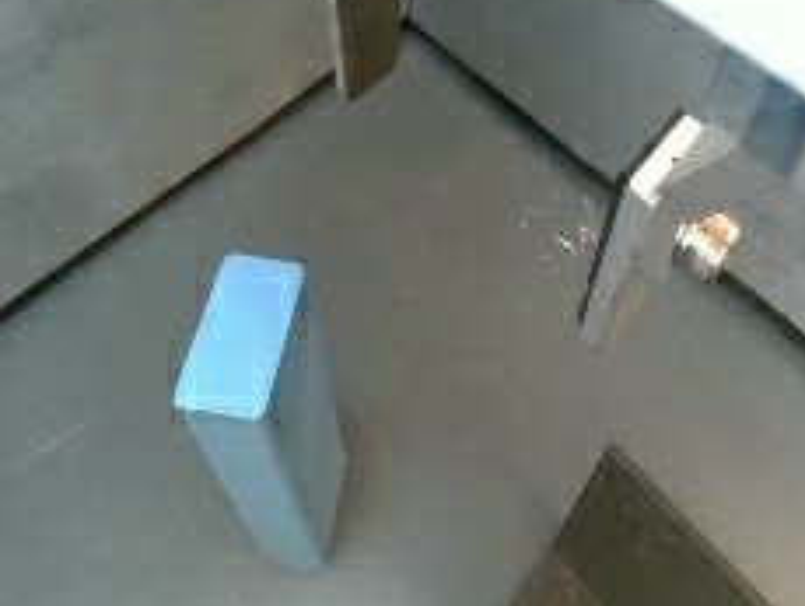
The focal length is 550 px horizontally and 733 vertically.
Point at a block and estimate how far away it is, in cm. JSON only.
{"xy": [253, 390], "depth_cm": 14.7}
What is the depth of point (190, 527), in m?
0.230
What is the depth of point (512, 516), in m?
0.233
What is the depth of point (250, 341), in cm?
15.4
